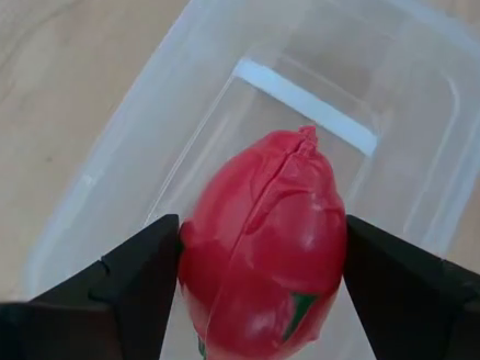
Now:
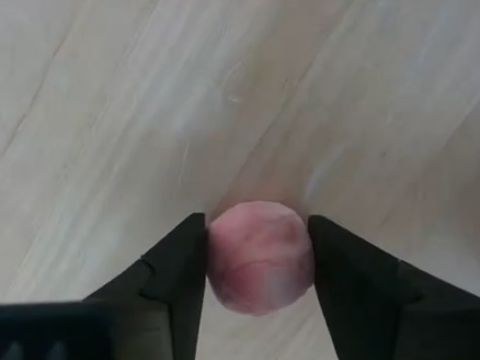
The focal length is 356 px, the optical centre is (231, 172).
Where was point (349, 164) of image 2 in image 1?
out of view
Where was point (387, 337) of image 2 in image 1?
on the gripper
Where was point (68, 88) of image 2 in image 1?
out of view
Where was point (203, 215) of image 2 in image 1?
on the gripper
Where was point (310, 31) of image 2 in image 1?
out of view
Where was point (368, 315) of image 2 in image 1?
on the gripper
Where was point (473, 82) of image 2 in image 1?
out of view
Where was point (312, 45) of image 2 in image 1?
out of view
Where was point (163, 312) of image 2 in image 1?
on the gripper
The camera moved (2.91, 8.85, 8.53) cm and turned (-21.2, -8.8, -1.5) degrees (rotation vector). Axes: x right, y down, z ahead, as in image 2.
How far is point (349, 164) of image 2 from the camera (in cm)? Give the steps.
Same point in image 1: out of view, so can't triangulate
Depth ≈ 10.6 cm
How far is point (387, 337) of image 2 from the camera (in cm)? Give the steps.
Same point in image 1: it moves with the camera, so can't triangulate
Depth ≈ 6.4 cm
